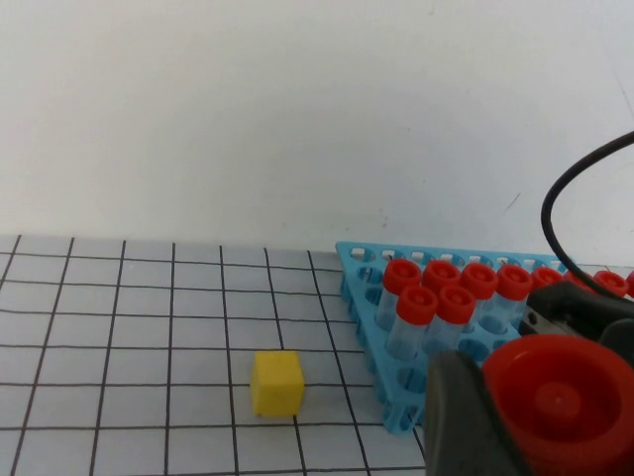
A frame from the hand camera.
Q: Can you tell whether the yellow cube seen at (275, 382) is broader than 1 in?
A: Yes.
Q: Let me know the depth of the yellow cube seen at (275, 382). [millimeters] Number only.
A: 479
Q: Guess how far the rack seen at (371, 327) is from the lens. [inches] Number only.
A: 21.2
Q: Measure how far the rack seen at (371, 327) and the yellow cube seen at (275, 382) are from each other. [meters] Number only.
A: 0.107
